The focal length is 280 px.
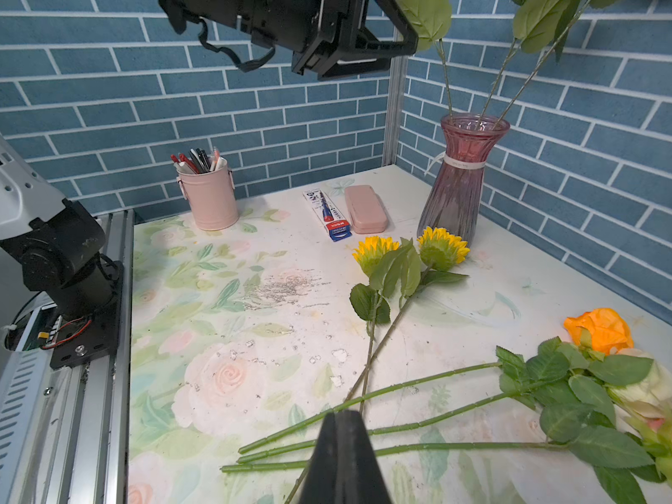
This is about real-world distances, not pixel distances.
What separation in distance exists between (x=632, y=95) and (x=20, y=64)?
0.96 meters

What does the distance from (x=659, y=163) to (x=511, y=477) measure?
0.46 meters

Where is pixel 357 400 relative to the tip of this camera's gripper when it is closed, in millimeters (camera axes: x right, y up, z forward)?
(24, -106, 227)

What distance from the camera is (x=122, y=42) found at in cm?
52.3

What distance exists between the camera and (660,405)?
29.4 centimetres

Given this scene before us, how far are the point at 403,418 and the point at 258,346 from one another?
20.5 centimetres

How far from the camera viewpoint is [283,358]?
375 mm

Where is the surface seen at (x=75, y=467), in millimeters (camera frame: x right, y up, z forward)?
(-264, -203, 280)

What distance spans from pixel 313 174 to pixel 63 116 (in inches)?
20.96

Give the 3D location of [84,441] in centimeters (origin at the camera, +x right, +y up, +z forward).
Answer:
(-27.1, -19.0, 29.8)

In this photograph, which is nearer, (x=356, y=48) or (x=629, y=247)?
(x=356, y=48)

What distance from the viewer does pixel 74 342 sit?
378mm

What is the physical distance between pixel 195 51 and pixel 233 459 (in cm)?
66.2

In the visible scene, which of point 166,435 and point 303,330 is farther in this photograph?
point 303,330

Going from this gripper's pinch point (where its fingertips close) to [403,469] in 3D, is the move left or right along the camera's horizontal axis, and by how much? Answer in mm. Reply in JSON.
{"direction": "right", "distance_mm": 68}

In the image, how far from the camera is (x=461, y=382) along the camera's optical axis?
1.156 ft

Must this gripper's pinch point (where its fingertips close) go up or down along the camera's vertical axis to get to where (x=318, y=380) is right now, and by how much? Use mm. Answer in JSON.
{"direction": "down", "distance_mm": 98}

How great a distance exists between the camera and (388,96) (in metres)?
0.81

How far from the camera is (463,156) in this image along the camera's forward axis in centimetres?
43.9

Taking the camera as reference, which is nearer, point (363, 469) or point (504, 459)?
point (363, 469)

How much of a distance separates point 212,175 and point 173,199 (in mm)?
215

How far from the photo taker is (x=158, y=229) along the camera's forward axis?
0.60 metres

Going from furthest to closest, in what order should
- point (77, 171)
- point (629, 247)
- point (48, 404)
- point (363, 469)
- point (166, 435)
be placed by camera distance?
point (77, 171), point (629, 247), point (48, 404), point (166, 435), point (363, 469)

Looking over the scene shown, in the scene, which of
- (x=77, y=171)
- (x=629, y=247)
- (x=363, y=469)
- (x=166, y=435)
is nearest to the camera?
(x=363, y=469)

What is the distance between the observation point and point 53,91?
51.4 centimetres

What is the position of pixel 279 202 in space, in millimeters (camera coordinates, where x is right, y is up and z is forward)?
(-137, 111, 700)

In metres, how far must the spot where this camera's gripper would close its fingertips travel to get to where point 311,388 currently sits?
0.27
